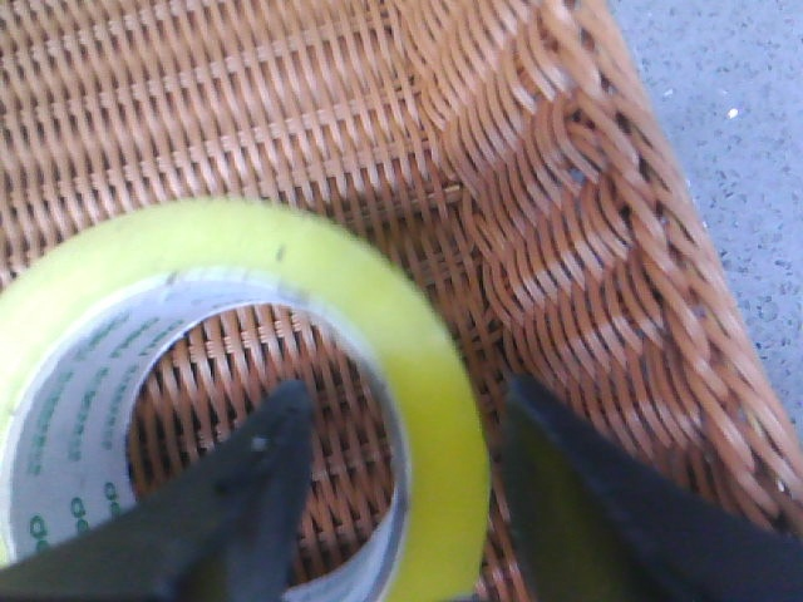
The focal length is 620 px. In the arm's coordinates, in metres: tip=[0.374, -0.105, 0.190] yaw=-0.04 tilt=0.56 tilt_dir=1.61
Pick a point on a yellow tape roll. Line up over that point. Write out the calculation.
Yellow tape roll: at (93, 314)
Going straight down, the gripper lands at: (400, 448)
Offset right in the picture ≈ -0.065 m
Offset up in the picture ≈ 0.026 m
Picture right, in the arm's axes = (cos(yaw), sin(yaw)) = (cos(-0.04), sin(-0.04)) = (0.999, -0.040)
Picture up, in the arm's axes = (-sin(yaw), cos(yaw)) = (0.040, 0.999)
Move = offset right * picture right + offset up * picture up = -0.065 * (0.999, -0.040) + 0.026 * (0.040, 0.999) = (-0.064, 0.029) m
Target = tip + move = (0.374, -0.105) + (-0.064, 0.029) = (0.310, -0.076) m
Distance to move = sqrt((-0.064)^2 + 0.029^2) = 0.070 m
Lined up to begin with (within 0.02 m)? 0.070 >= 0.02, so no
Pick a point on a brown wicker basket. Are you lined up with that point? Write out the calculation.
Brown wicker basket: at (481, 137)
Going straight down, the gripper lands at: (400, 448)
Offset right in the picture ≈ 0.020 m
Offset up in the picture ≈ 0.084 m
Picture right, in the arm's axes = (cos(yaw), sin(yaw)) = (cos(-0.04), sin(-0.04)) = (0.999, -0.040)
Picture up, in the arm's axes = (-sin(yaw), cos(yaw)) = (0.040, 0.999)
Move = offset right * picture right + offset up * picture up = 0.020 * (0.999, -0.040) + 0.084 * (0.040, 0.999) = (0.023, 0.083) m
Target = tip + move = (0.374, -0.105) + (0.023, 0.083) = (0.397, -0.022) m
Distance to move = sqrt(0.023^2 + 0.083^2) = 0.086 m
Lined up (within 0.02 m)? 0.086 >= 0.02, so no
